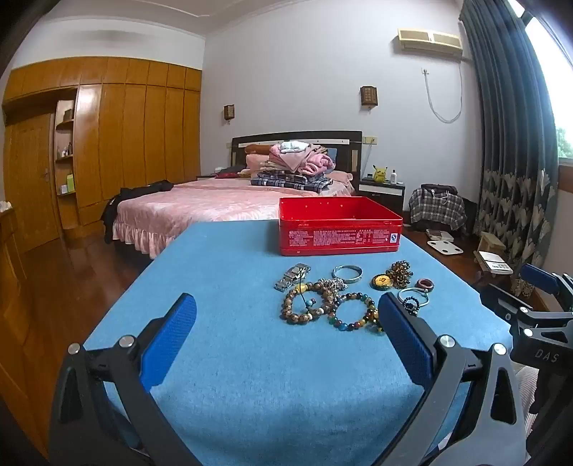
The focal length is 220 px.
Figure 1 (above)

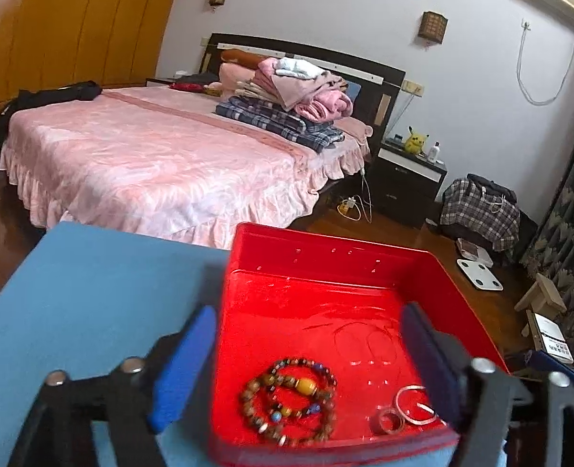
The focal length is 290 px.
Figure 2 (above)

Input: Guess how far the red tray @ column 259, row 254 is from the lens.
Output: About 0.33 m.
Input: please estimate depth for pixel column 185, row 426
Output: About 0.17 m.
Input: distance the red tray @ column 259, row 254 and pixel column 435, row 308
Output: About 0.22 m.
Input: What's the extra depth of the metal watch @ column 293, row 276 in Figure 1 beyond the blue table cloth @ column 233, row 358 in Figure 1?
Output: About 0.13 m.
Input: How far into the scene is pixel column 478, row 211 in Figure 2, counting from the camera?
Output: About 1.74 m.
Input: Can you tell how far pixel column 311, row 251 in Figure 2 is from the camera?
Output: About 0.33 m.
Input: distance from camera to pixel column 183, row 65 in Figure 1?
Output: About 2.69 m.
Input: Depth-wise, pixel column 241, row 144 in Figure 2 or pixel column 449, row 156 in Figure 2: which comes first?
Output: Pixel column 241, row 144 in Figure 2.
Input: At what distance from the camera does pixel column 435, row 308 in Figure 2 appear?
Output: About 0.31 m.
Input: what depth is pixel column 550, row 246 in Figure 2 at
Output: About 1.34 m.
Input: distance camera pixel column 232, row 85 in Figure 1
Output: About 2.91 m.
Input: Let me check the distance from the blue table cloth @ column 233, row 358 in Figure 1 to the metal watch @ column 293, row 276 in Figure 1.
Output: About 0.16 m.
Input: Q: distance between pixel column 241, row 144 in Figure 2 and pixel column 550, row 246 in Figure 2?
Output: About 1.96 m.
